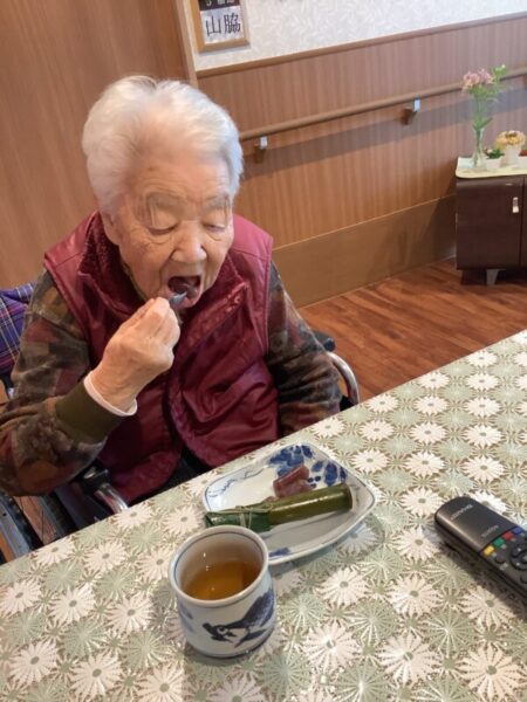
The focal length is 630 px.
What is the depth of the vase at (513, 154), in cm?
260.1
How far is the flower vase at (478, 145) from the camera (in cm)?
262.1
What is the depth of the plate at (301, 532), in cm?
60.8
